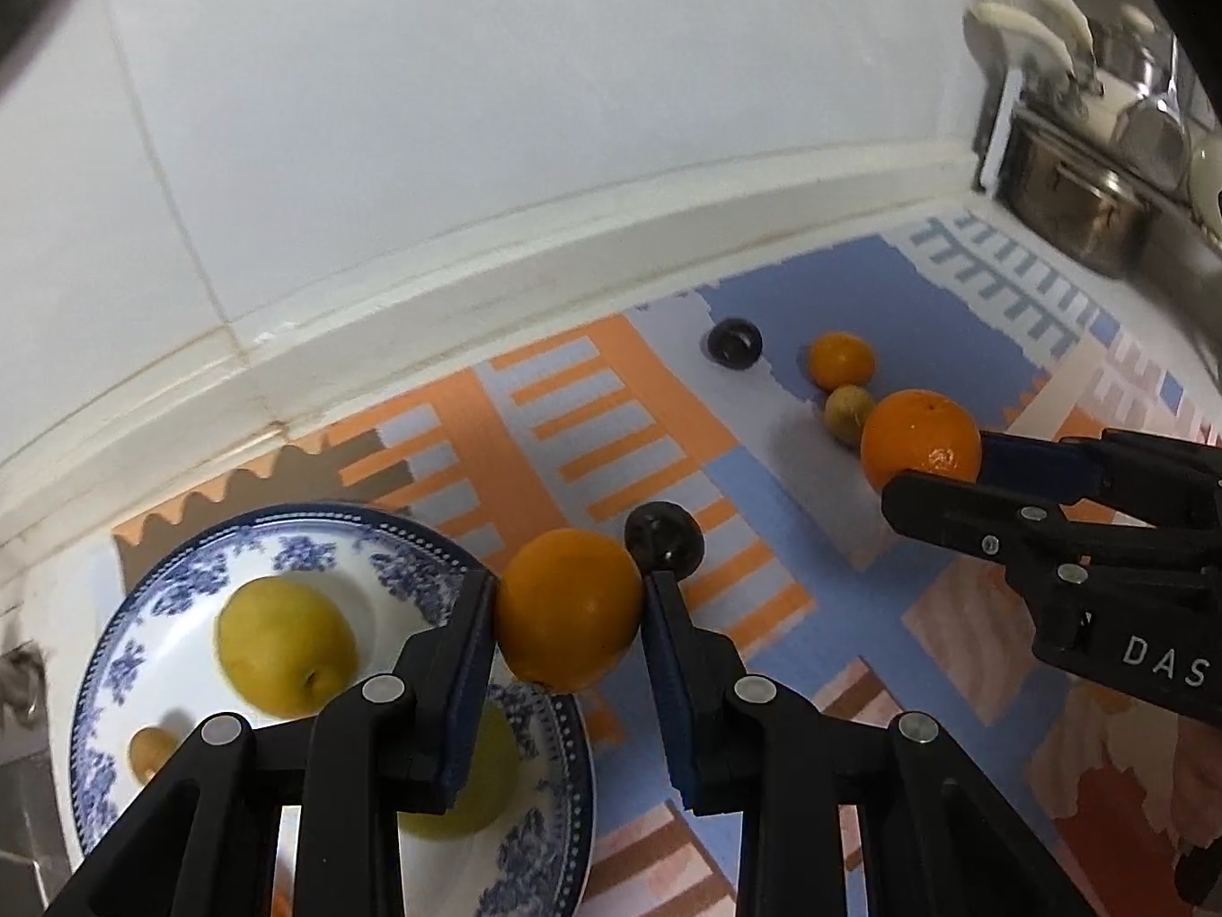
- farther one between the green fruit near (x=287, y=649) and the blue-and-white plate near (x=491, y=900): the green fruit
- the small orange fruit near (x=571, y=592) breadth: 3.0 cm
- the small orange fruit near (x=571, y=592) distance from the blue-and-white plate near (x=491, y=900): 11.0 cm
